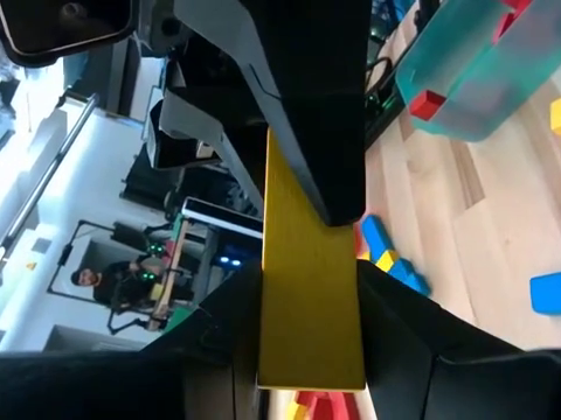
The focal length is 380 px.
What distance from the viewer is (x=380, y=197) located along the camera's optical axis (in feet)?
1.766

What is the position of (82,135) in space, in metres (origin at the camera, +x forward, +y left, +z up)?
(4.021, 2.137, 0.800)

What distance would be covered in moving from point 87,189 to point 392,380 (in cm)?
431.7

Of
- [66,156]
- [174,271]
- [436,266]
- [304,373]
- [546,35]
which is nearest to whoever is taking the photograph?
[304,373]

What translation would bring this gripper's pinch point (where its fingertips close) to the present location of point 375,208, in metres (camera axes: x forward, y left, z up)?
(0.429, -0.127, 0.023)

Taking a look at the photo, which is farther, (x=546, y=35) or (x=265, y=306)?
(x=546, y=35)

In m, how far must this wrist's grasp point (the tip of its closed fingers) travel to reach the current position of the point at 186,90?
0.086

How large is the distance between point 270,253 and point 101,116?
15.137 feet

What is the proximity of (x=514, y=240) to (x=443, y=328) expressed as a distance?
29.9cm

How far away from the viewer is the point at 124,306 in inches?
132.20

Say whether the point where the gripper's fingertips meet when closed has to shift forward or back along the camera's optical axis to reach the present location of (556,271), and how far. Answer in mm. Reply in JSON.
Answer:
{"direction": "forward", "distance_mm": 166}

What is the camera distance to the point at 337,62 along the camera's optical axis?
10.2 cm

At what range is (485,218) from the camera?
1.156 feet

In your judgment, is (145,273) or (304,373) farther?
(145,273)

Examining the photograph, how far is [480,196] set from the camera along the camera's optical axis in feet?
1.199

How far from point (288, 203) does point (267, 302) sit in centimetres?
2.9

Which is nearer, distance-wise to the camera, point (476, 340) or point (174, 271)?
point (476, 340)

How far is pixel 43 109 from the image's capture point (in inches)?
147.50

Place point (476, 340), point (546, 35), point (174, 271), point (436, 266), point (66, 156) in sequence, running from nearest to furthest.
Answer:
point (476, 340), point (546, 35), point (436, 266), point (174, 271), point (66, 156)

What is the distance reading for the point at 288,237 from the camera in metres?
0.103

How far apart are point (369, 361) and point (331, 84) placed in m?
0.070

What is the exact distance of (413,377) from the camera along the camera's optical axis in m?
0.067

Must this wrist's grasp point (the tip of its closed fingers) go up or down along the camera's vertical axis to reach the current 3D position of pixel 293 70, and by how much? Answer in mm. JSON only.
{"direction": "up", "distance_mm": 56}

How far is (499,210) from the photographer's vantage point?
0.340 metres

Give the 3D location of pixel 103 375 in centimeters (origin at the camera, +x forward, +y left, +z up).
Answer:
(3.5, 1.7, -1.5)

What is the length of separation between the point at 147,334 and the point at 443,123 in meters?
3.677

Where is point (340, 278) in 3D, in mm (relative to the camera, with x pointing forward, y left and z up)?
(98, -15, -18)
